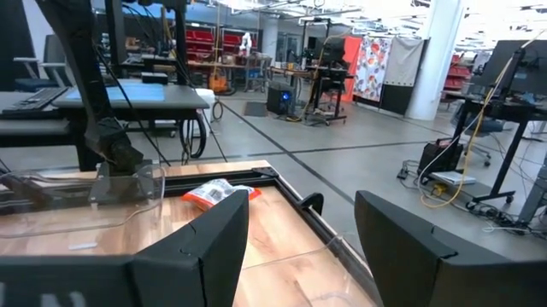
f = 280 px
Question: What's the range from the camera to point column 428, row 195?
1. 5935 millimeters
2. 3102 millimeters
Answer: 2

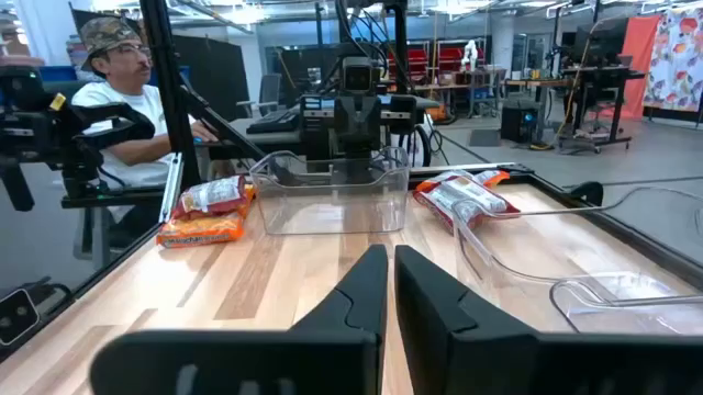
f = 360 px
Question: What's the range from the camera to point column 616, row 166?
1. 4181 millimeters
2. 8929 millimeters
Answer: 1

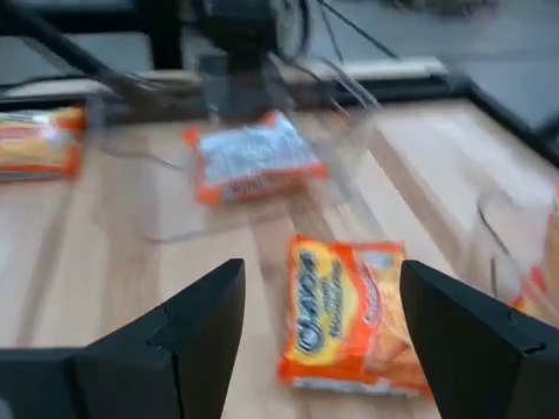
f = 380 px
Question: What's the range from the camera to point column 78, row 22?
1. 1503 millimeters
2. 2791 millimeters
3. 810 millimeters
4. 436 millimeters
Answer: 3

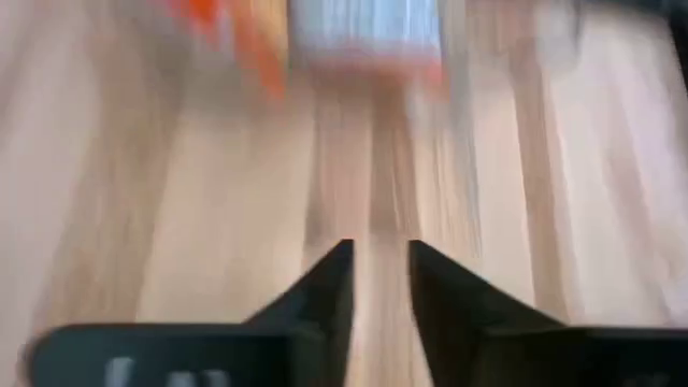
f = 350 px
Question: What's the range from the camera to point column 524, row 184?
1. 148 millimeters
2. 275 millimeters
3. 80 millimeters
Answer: 2

